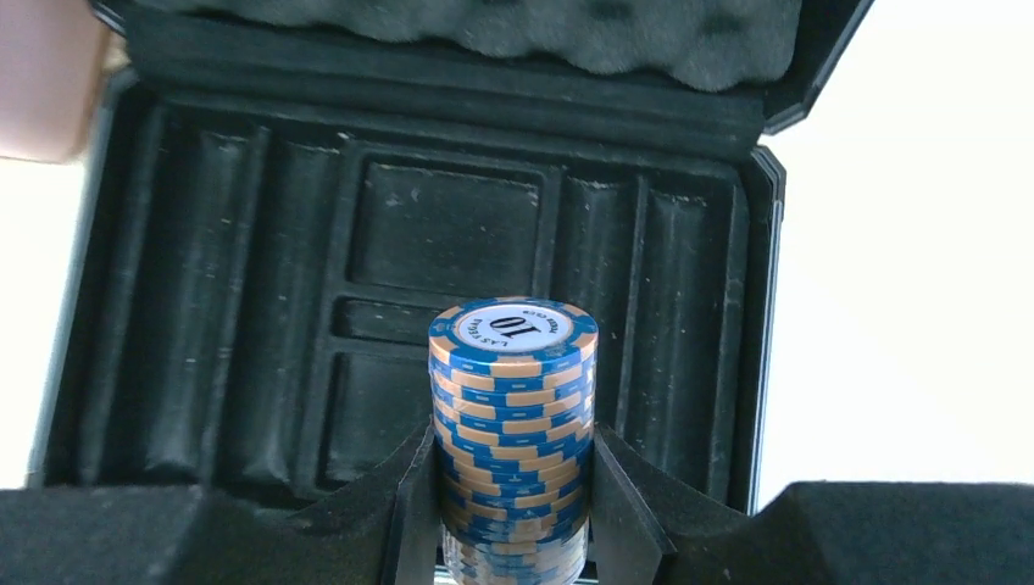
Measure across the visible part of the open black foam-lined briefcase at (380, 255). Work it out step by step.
Actual span ≈ 31.7 cm
Edges: (79, 255), (776, 255)
Apparent span = 776 - 79 = 697 px
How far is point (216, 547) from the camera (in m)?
0.04
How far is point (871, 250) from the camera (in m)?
0.31
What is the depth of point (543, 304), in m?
0.13
